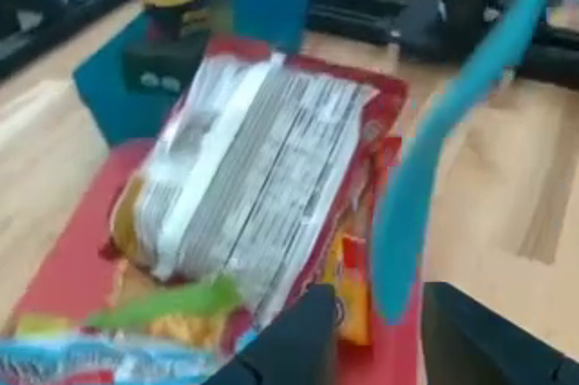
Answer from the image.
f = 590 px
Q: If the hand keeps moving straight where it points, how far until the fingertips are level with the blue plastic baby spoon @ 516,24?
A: 5.4 cm
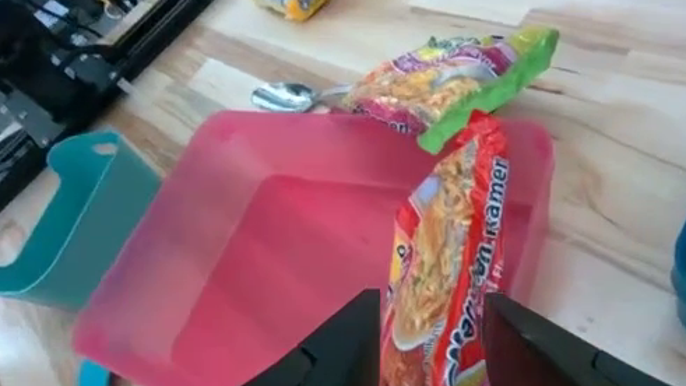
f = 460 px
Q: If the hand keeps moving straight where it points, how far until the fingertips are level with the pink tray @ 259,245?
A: 22.8 cm
